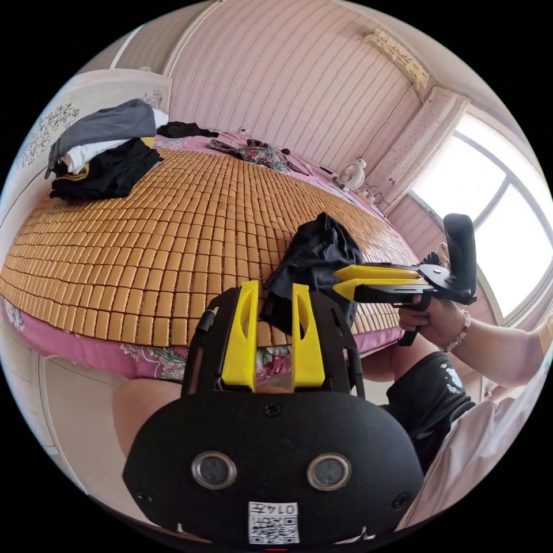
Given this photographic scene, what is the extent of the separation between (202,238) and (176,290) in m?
0.136

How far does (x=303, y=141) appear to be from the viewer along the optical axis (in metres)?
1.595

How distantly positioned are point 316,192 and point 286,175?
0.202 m

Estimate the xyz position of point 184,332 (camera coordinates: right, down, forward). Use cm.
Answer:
(-13.8, 7.4, 21.0)

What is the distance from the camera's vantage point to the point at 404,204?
64.02 inches

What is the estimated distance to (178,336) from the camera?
0.204m

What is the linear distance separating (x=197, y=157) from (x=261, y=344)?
0.865 meters

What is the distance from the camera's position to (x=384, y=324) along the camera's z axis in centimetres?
40.7

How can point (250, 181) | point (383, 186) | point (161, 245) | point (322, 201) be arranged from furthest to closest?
1. point (383, 186)
2. point (322, 201)
3. point (250, 181)
4. point (161, 245)

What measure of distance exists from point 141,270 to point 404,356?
766 mm

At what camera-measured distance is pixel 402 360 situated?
42.2 centimetres

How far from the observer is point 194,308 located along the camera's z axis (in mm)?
235

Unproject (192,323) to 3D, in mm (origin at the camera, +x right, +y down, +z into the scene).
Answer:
(-129, 63, 220)

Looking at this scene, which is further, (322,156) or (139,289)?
(322,156)

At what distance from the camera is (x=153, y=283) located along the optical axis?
0.229 meters

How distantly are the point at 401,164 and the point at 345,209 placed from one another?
1.906 meters

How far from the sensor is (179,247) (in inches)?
11.32

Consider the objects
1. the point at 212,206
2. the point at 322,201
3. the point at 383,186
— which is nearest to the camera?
the point at 212,206

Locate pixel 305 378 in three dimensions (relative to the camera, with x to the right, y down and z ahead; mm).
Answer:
(12, 41, 62)

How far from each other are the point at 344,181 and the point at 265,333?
154.4 cm

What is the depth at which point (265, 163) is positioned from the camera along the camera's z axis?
808 millimetres

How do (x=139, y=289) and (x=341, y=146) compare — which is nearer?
(x=139, y=289)

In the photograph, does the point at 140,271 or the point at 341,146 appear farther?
the point at 341,146
